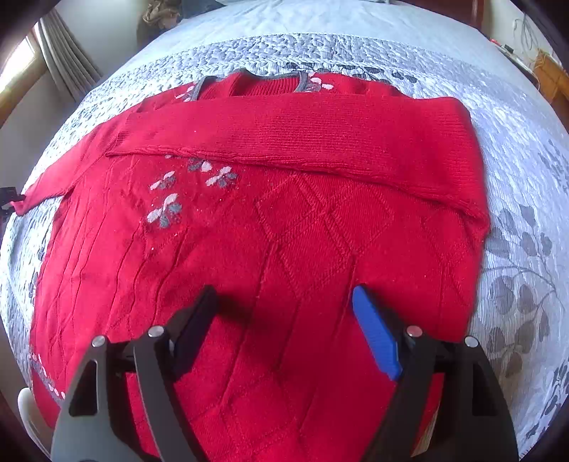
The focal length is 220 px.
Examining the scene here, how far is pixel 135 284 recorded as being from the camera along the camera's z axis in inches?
4.86

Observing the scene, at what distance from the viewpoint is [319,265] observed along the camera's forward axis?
122 millimetres

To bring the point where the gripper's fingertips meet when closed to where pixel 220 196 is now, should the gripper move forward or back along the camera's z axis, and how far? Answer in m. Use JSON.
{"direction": "forward", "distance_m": 0.022}

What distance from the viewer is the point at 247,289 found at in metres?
0.119

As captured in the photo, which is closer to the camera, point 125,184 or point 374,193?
point 374,193

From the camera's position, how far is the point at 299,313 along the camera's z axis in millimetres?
111

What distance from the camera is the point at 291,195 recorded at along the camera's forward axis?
0.478 ft

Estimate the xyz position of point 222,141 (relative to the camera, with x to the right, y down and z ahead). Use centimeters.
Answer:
(-5.4, -8.0, 17.3)

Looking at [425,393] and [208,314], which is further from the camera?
[208,314]

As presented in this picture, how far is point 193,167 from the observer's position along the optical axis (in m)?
0.170

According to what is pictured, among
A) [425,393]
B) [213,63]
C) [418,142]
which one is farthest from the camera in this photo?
[213,63]

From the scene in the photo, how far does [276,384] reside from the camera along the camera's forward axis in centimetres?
9.5

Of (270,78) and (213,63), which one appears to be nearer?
(270,78)

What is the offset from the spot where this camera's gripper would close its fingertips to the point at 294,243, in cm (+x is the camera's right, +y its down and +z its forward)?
(0.5, -3.1, 0.0)

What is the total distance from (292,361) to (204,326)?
0.159ft

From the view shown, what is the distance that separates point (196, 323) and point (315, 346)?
6.1 cm

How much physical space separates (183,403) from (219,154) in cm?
18.3

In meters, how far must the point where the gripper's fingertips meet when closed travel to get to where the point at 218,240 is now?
0.055

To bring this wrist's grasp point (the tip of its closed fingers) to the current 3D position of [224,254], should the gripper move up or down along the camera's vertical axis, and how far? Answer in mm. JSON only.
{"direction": "up", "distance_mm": 24}

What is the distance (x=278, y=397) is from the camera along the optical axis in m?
0.091

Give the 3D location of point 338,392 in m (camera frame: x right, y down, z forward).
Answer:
(0.027, 0.082, 0.089)

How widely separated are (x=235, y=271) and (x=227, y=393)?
0.239ft

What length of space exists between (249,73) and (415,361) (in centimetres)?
32.1

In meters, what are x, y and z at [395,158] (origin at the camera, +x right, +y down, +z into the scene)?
(0.083, -0.057, 0.142)

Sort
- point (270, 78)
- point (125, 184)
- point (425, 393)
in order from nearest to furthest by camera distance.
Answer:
point (425, 393) < point (125, 184) < point (270, 78)

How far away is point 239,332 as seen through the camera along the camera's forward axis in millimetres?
109

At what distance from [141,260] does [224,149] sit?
110mm
